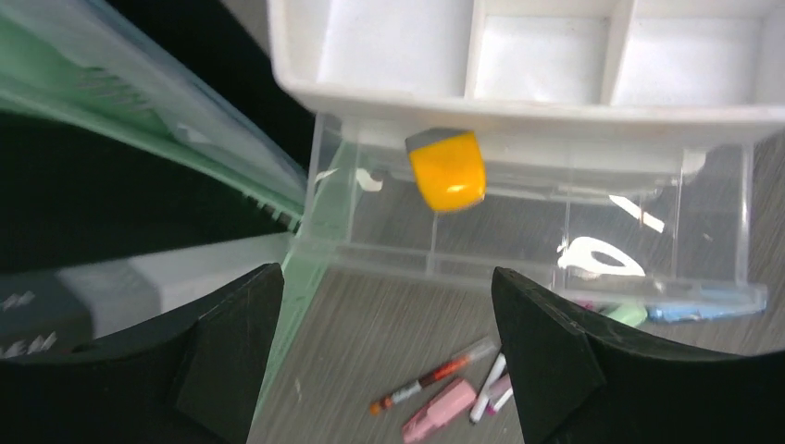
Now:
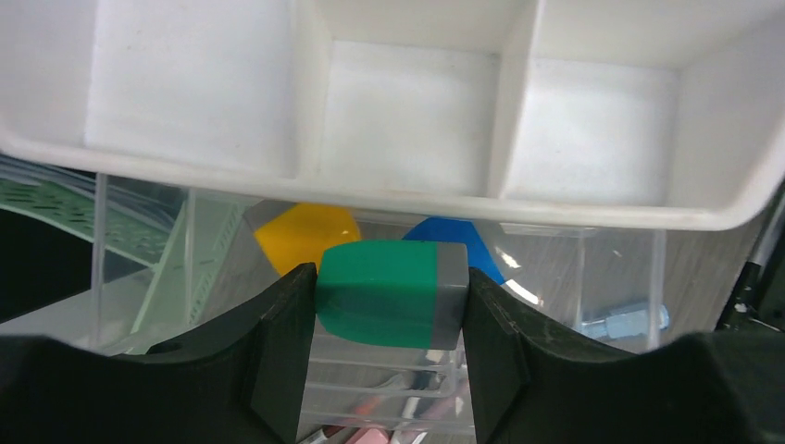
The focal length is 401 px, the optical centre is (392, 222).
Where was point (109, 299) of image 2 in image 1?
[264, 246]
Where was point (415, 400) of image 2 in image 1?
[502, 360]
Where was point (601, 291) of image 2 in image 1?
[689, 271]
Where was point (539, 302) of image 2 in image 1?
[624, 278]
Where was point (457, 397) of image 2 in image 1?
hidden
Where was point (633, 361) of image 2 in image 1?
on the gripper
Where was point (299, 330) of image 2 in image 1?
on the gripper
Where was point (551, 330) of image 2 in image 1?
on the gripper
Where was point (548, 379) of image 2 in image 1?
on the gripper
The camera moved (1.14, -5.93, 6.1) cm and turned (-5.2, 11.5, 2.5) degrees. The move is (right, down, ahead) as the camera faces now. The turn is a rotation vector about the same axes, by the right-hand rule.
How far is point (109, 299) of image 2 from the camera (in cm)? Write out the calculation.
Match in image 1: (264, 246)
Lens distortion: small
With the camera's turn undone = (264, 246) rotated by (5.2, -11.5, -2.5) degrees = (169, 218)
Shift in y = 218 − 299 = -81 px
Pixels from centre = 218 − 222 = -4 px
Depth = (focal length × move down − pixels from centre × move ahead) ÷ shift = (401 × (-5.93) − (-4) × 6.1) ÷ (-81) = (-2377.93 − (-24.4)) ÷ (-81) = -2353.53 ÷ (-81) = 29.1 cm
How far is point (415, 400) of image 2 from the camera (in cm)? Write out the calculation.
Match in image 1: (502, 360)
Lens distortion: small
With the camera's turn undone = (502, 360) rotated by (5.2, -11.5, -2.5) degrees = (422, 313)
Shift in y = 313 − 400 = -87 px
Pixels from centre = 313 − 222 = 91 px
Depth = (focal length × move down − pixels from centre × move ahead) ÷ shift = (401 × (-5.93) − 91 × 6.1) ÷ (-87) = (-2377.93 − 555.1) ÷ (-87) = -2933.03 ÷ (-87) = 33.7 cm
